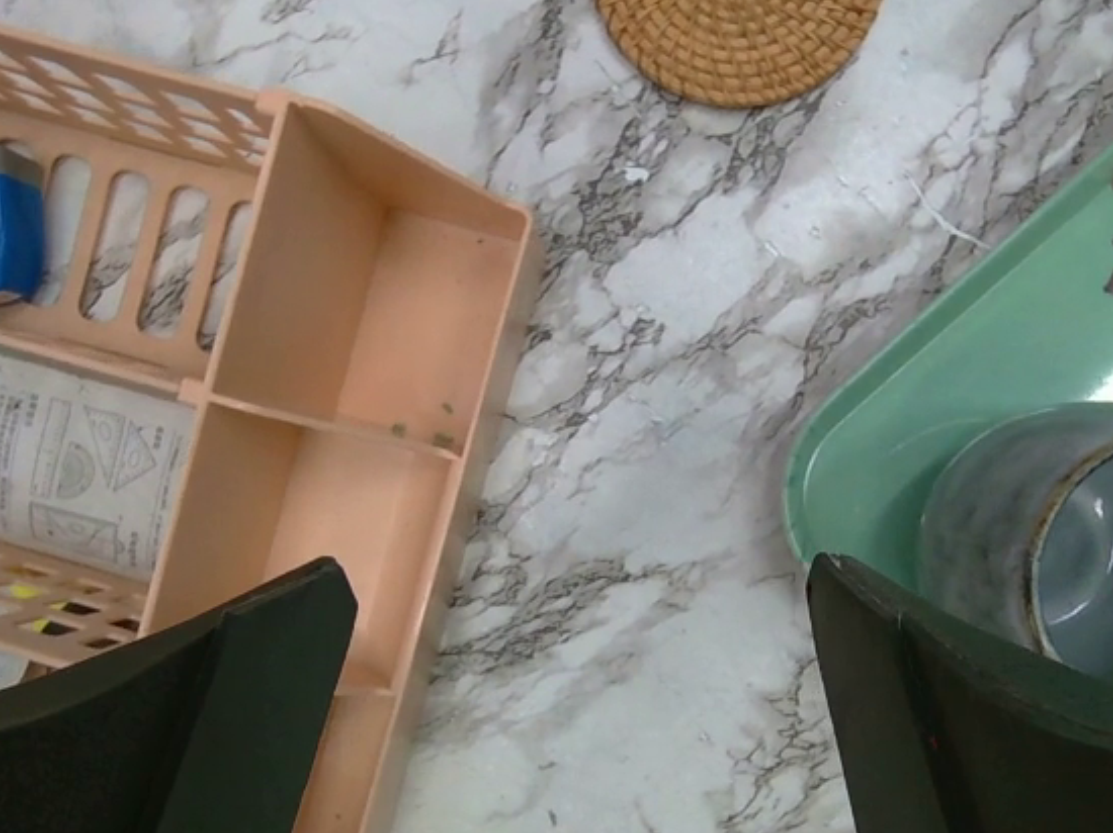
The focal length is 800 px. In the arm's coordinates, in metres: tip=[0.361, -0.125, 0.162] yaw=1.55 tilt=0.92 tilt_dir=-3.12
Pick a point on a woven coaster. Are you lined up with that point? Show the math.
Woven coaster: at (719, 41)
Where the gripper would land if lowered straight down: (614, 541)
Offset right in the picture ~ 0.040 m
Offset up in the picture ~ 0.181 m
Picture right, in the arm's axes = (cos(yaw), sin(yaw)) = (cos(1.55), sin(1.55)) = (0.021, 1.000)
Picture up, in the arm's axes = (-sin(yaw), cos(yaw)) = (-1.000, 0.021)
Move = offset right * picture right + offset up * picture up = 0.040 * (0.021, 1.000) + 0.181 * (-1.000, 0.021) = (-0.180, 0.044) m
Goal = tip + move = (0.361, -0.125) + (-0.180, 0.044) = (0.181, -0.081) m
Length of the move = sqrt((-0.180)**2 + 0.044**2) = 0.185 m
Lined up (within 0.02 m)? 0.185 >= 0.02, so no
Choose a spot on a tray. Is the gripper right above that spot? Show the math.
Tray: at (1083, 312)
Where the gripper would land if lowered straight down: (614, 541)
Offset right in the picture ~ 0.170 m
Offset up in the picture ~ 0.082 m
Picture right, in the arm's axes = (cos(yaw), sin(yaw)) = (cos(1.55), sin(1.55)) = (0.021, 1.000)
Picture up, in the arm's axes = (-sin(yaw), cos(yaw)) = (-1.000, 0.021)
Move = offset right * picture right + offset up * picture up = 0.170 * (0.021, 1.000) + 0.082 * (-1.000, 0.021) = (-0.078, 0.172) m
Goal = tip + move = (0.361, -0.125) + (-0.078, 0.172) = (0.283, 0.047) m
Length of the move = sqrt((-0.078)**2 + 0.172**2) = 0.189 m
Lined up (within 0.02 m)? 0.189 >= 0.02, so no
